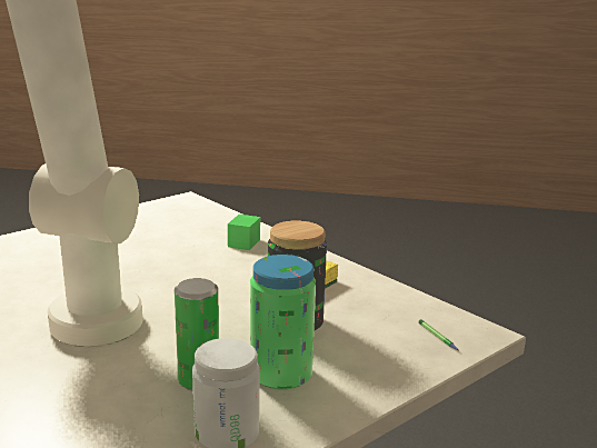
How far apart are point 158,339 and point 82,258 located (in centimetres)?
15.7

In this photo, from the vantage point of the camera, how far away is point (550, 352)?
2.764 metres

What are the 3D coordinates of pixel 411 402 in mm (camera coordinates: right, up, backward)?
(137, -217, -846)

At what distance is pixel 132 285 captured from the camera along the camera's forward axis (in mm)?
1113

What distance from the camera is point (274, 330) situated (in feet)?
2.681

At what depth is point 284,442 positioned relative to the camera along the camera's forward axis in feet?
2.482

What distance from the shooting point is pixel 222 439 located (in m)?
0.725

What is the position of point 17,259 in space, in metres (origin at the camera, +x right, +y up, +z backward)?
(-0.504, -0.064, -1.194)

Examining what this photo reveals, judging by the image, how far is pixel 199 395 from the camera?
0.718m

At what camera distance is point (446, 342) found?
3.177 feet

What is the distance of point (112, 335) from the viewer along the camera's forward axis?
3.047ft

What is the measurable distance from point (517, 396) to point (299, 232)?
180.6 centimetres

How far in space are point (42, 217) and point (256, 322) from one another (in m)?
0.319

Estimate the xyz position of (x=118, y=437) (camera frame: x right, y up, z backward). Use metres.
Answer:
(-0.201, -0.239, -0.750)

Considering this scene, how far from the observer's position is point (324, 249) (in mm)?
951

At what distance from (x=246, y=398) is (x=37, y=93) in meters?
0.433
